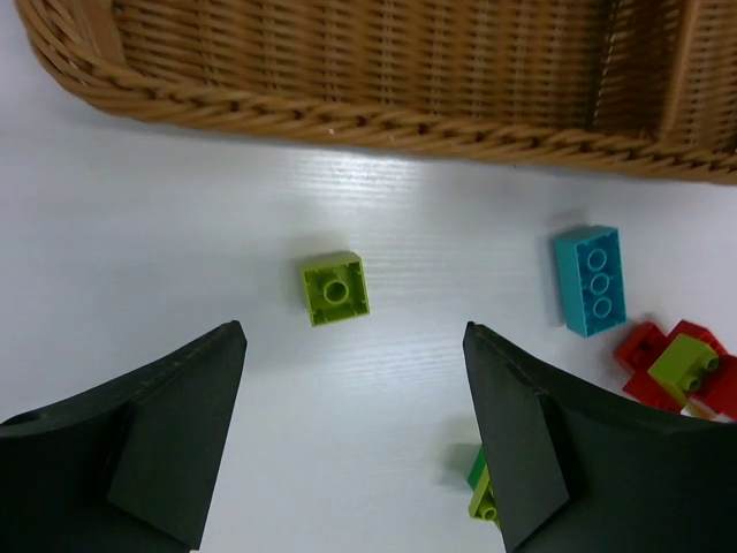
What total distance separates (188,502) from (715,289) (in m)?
0.370

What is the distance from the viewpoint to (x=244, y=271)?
241 mm

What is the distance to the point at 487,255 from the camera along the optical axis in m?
0.274

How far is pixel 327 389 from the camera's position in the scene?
0.884ft

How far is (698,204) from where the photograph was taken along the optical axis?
0.305 meters

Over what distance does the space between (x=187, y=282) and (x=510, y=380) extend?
0.611 ft

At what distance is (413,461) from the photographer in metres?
0.297

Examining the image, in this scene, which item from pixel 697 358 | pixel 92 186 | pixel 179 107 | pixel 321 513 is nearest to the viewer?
pixel 179 107

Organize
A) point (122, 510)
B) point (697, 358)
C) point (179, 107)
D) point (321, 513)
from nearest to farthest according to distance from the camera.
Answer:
point (122, 510)
point (179, 107)
point (697, 358)
point (321, 513)

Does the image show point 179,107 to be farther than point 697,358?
No

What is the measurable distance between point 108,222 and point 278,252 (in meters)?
0.083

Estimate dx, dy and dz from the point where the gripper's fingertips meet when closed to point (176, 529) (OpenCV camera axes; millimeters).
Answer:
(-37, 38, -50)

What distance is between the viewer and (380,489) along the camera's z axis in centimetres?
29.5

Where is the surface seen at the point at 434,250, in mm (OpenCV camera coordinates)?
(36, -16, 265)

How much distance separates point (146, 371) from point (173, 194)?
0.478 feet

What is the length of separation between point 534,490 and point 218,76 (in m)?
0.209

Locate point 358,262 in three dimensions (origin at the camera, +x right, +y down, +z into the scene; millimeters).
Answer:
(-7, -8, 234)

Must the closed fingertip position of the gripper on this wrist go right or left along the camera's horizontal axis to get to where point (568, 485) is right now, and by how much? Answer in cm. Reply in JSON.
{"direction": "right", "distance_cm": 3.9}

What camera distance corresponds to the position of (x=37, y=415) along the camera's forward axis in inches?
3.07

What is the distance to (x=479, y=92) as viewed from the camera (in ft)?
0.802

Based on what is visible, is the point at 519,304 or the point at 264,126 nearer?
the point at 264,126

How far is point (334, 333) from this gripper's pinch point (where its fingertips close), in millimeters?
115

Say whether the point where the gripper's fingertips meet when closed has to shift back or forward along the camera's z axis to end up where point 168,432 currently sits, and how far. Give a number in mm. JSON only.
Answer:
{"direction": "back", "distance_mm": 54}

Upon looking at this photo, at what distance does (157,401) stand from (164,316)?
0.527 ft

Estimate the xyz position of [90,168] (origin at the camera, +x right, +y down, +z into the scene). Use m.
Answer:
(-0.134, -0.052, 0.213)

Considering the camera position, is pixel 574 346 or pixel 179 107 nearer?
pixel 179 107

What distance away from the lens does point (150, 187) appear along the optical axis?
0.724 feet
